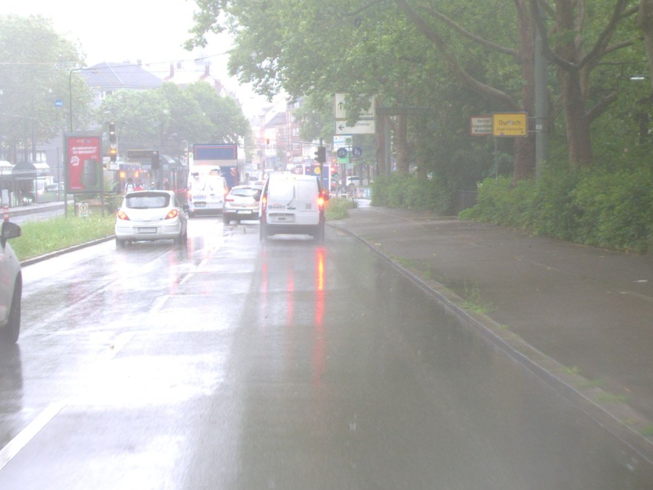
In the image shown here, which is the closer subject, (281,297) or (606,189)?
(606,189)

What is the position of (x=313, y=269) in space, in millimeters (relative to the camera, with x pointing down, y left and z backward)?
(651, 339, -45962)

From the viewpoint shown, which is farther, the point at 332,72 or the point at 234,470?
the point at 332,72

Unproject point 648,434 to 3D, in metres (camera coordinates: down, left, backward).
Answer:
(1.13, -1.93, -10.51)

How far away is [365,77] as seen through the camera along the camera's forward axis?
66.7 meters

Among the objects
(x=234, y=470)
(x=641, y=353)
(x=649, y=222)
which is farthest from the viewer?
(x=649, y=222)

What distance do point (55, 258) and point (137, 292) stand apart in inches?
313

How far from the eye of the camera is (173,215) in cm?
4405

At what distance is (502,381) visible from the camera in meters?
46.6

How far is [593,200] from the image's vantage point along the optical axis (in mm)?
36818

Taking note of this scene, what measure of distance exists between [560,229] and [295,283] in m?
7.91

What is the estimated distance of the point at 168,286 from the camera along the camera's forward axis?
44.1m

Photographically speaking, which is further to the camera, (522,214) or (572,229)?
(522,214)

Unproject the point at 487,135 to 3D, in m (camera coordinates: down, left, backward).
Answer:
(-3.54, -5.24, -57.03)

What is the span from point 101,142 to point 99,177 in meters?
1.15

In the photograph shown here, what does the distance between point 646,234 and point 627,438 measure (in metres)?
22.0

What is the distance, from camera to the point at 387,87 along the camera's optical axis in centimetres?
6537

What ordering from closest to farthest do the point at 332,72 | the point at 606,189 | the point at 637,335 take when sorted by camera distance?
the point at 637,335
the point at 606,189
the point at 332,72

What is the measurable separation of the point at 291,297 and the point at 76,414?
34.0m

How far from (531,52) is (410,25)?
245 inches

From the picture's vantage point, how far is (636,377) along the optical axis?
13.5m

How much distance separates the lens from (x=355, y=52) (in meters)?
59.3

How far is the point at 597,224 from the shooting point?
120ft
